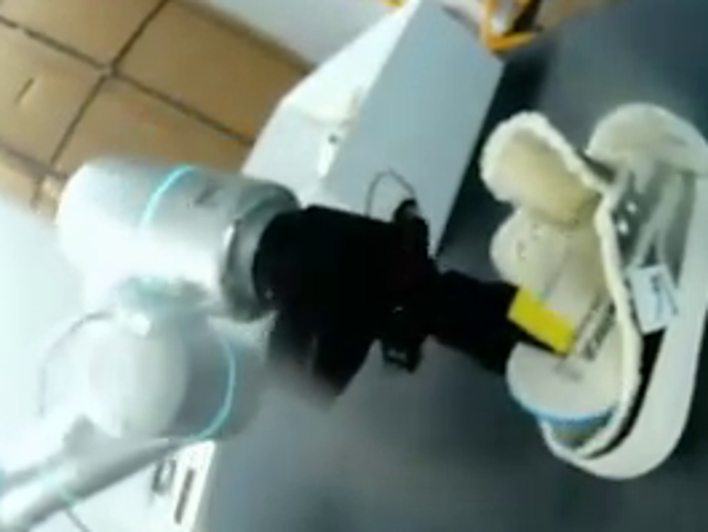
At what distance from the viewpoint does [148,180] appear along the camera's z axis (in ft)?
1.290

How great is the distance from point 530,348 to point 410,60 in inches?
15.46

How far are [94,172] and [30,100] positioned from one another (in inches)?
50.44

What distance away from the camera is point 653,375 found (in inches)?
10.15

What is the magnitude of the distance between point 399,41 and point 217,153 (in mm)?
1141

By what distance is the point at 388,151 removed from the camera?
1.817ft

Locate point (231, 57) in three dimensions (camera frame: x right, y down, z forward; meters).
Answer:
(-0.408, -0.672, 1.704)

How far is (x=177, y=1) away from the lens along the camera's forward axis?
1652mm

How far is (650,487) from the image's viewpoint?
26.3 centimetres

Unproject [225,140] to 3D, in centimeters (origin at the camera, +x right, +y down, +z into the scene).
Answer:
(-38.8, -38.2, 164.6)

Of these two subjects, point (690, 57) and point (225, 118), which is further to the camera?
point (225, 118)

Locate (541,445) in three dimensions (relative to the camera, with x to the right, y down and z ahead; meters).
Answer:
(0.122, 0.116, 0.344)

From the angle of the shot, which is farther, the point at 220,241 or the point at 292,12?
the point at 292,12

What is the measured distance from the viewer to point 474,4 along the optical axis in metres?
2.256

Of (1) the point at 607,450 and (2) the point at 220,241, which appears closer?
(1) the point at 607,450

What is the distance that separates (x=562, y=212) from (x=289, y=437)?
1.449 feet

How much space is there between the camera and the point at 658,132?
0.313 metres

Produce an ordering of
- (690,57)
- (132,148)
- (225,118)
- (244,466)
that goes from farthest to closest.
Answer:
(225,118) → (132,148) → (244,466) → (690,57)

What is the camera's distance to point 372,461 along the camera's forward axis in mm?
487

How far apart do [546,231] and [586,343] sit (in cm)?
7.6

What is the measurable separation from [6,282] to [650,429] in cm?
159.3

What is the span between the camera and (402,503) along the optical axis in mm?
428

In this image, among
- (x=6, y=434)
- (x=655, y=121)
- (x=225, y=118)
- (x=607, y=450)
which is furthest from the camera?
(x=225, y=118)
